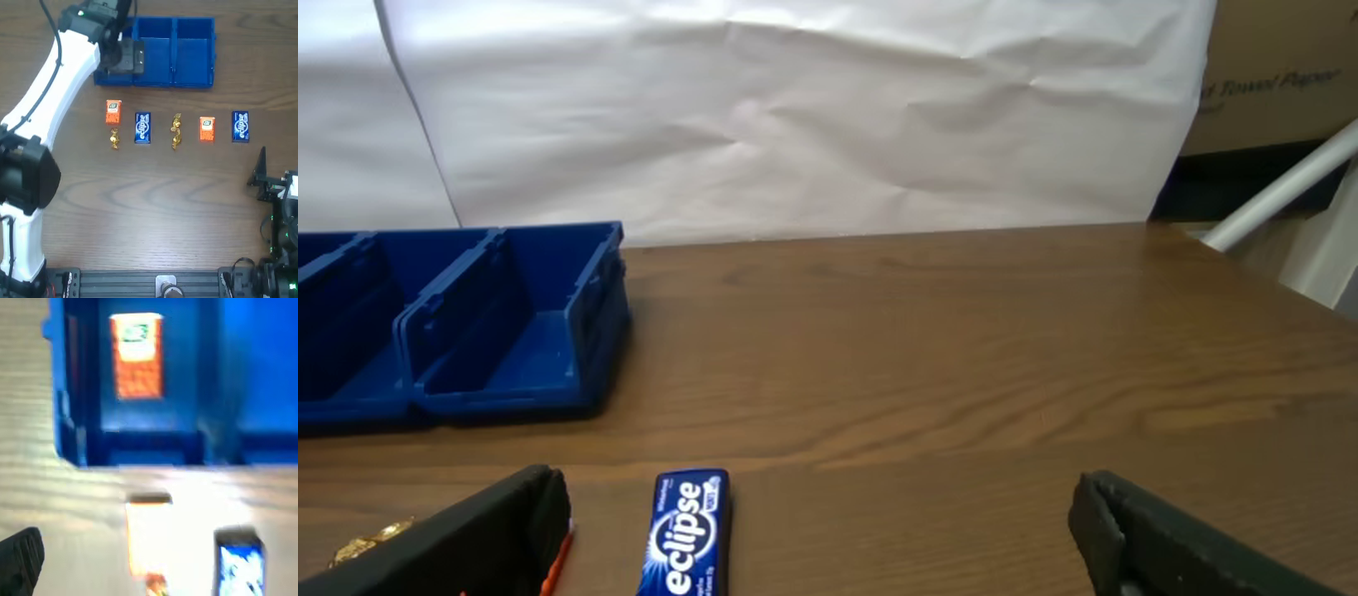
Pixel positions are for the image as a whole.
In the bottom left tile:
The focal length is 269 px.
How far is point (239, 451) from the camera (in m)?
0.215
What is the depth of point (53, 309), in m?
0.141
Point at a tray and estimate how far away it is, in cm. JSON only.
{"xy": [271, 451], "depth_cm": 21.5}
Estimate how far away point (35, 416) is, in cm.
23.1
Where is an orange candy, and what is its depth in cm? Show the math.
Position in the image: (136, 354)
Endpoints: (112, 355), (161, 355)
Size in pixels = 161 - 112 = 49 px
Actual size: about 3.7 cm
Distance from the camera = focal length * actual size / size in pixels = 269 * 3.7 / 49 = 20.3 cm
